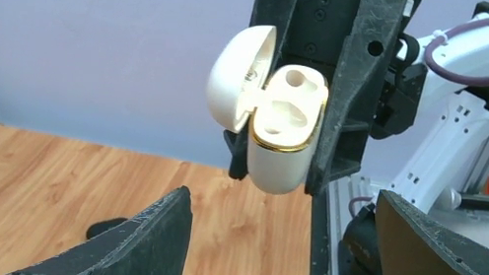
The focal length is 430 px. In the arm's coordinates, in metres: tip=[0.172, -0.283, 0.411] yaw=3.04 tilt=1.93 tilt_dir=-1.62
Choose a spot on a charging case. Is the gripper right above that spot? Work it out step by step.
Charging case: at (281, 101)
Spot straight below the gripper: (283, 198)
Gap right in the image ≈ -0.006 m
Gap up in the image ≈ 0.017 m
Image right, in the arm's axes = (cos(yaw), sin(yaw)) = (cos(3.04), sin(3.04)) = (-0.995, 0.101)
Image up, in the arm's axes = (-sin(yaw), cos(yaw)) = (-0.101, -0.995)
Move = gap right · image right + gap up · image up = -0.006 · (-0.995, 0.101) + 0.017 · (-0.101, -0.995) = (0.004, -0.018) m
Target = tip + move = (0.172, -0.283) + (0.004, -0.018) = (0.176, -0.301) m
Distance to move = √(0.004² + (-0.018)²) = 0.018 m
Lined up (within 0.02 m)? 0.018 < 0.02, so yes
